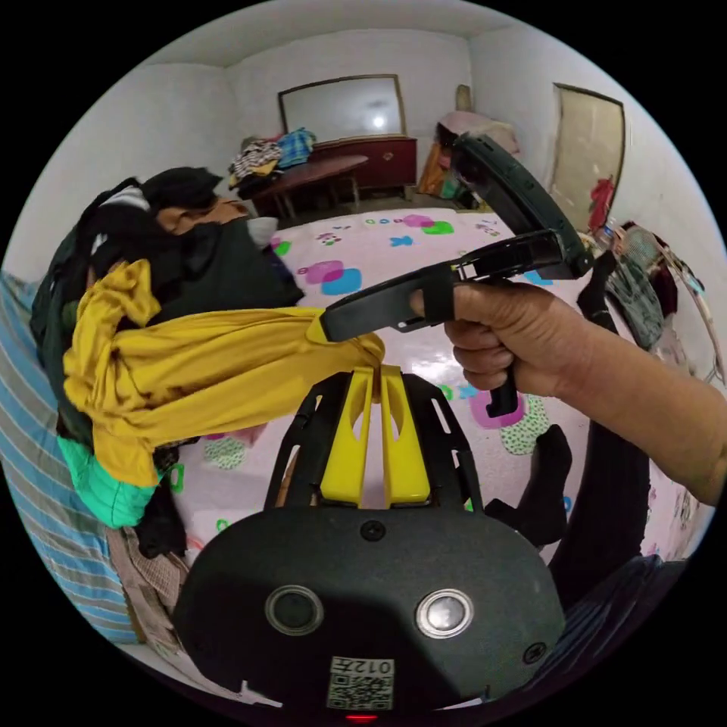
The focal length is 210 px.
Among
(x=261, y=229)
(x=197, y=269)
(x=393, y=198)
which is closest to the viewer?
(x=197, y=269)

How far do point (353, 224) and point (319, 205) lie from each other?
234.9cm

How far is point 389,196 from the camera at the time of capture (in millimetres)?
2417

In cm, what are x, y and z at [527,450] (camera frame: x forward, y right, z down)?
(32.5, 31.5, 15.8)

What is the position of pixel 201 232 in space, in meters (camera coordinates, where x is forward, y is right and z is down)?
(0.254, -0.281, -0.234)

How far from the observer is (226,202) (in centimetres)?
33.1

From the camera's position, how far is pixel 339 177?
1340 millimetres

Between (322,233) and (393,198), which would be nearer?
(322,233)

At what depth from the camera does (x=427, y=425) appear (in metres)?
0.086

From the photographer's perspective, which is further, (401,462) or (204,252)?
(204,252)

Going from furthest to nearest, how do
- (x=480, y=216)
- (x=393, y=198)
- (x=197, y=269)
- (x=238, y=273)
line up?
(x=393, y=198), (x=480, y=216), (x=238, y=273), (x=197, y=269)

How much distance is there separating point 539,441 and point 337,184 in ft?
9.905

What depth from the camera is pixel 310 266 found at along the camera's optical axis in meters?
0.660

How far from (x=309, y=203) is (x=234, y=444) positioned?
3.226 metres

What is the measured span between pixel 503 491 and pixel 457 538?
388 mm

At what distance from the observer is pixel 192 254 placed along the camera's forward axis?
0.245 metres

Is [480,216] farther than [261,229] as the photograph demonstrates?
Yes

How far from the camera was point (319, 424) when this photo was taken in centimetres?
8.5

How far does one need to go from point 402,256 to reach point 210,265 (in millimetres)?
542

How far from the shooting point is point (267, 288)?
0.354 metres

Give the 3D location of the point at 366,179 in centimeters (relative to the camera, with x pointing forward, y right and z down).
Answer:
(205.5, 1.0, -238.6)

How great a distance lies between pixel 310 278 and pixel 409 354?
1.342 feet

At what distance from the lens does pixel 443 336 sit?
0.464m
